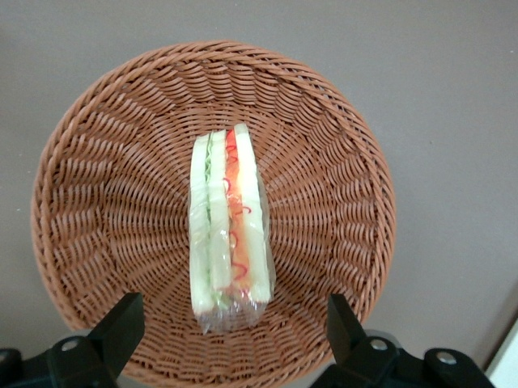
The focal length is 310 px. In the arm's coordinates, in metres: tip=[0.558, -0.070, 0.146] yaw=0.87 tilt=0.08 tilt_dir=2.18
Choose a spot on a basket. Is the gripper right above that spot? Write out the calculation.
Basket: at (110, 236)
Where the gripper would land: (239, 287)
Gap right in the image ≈ -0.126 m
Gap up in the image ≈ 0.006 m
Image right, in the arm's axes = (cos(yaw), sin(yaw)) = (cos(0.87), sin(0.87)) = (0.645, 0.764)
Image up, in the arm's axes = (-sin(yaw), cos(yaw)) = (-0.764, 0.645)
Move = gap right · image right + gap up · image up = -0.126 · (0.645, 0.764) + 0.006 · (-0.764, 0.645) = (-0.086, -0.092) m
Target = tip + move = (0.558, -0.070) + (-0.086, -0.092) = (0.472, -0.162) m
Length of the move = √((-0.086)² + (-0.092)²) = 0.126 m
Lined up (within 0.02 m)? 0.126 ≥ 0.02, so no
